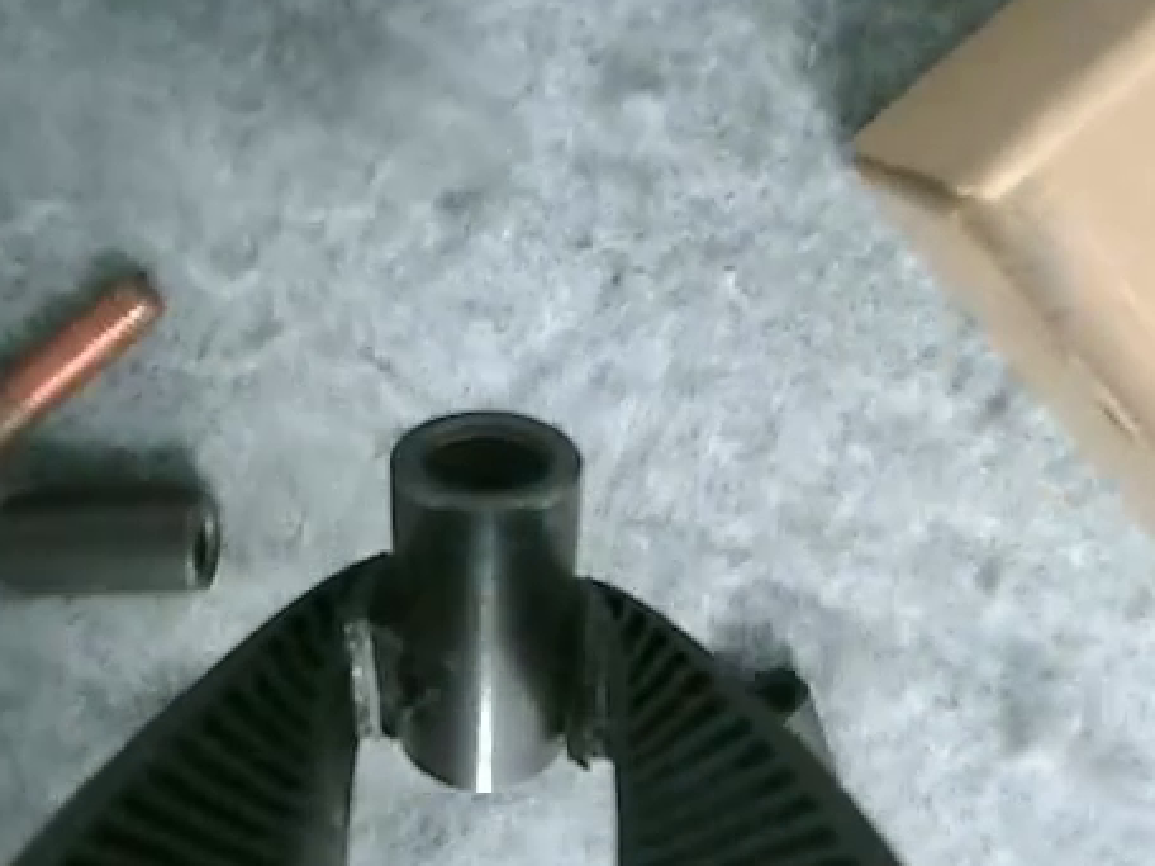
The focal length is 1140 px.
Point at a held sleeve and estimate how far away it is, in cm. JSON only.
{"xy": [490, 543], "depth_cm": 10.6}
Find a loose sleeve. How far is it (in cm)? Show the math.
Location: (102, 535)
Edges: (101, 475), (107, 594)
Apparent span = √((107 - 101)² + (594 - 475)²) = 119 px
Physical span ≈ 2.1 cm
Distance from the camera = focal length × physical span / apparent span = 1140 × 2.1 / 119 = 20.1 cm
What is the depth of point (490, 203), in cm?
18.5
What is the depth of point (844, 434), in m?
0.197
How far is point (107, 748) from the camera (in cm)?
21.3
